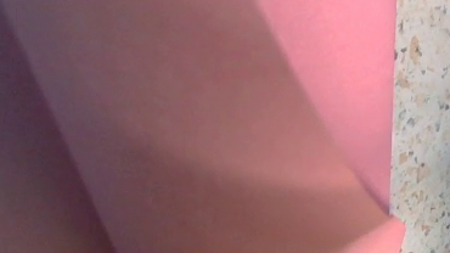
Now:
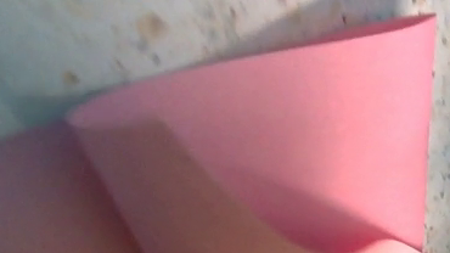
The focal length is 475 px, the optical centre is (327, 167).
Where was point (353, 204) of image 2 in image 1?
[328, 94]
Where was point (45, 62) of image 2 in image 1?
out of view
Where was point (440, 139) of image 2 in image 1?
[439, 56]
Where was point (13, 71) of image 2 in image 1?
out of view
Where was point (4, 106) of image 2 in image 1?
out of view
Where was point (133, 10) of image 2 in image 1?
out of view
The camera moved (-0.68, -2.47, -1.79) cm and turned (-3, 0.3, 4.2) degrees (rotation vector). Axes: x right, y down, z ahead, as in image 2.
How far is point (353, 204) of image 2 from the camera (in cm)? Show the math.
In image 1: (328, 94)
Lens distortion: small
Without the rotation = (328, 94) rotated by (3, -0.3, -4.2) degrees = (319, 69)
Disparity in y = 69 - 204 = -135 px
Pixels from centre = 69 - 167 = -98 px
Depth = (focal length * move down - pixels from centre * move ahead) / disparity = (475 * (-2.47) - (-98) * (-1.79)) / (-135) = (-1173.25 - 175.42) / (-135) = -1348.67 / (-135) = 10.0 cm
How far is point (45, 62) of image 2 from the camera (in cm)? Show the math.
In image 1: out of view, so can't triangulate
Depth ~ 5.3 cm
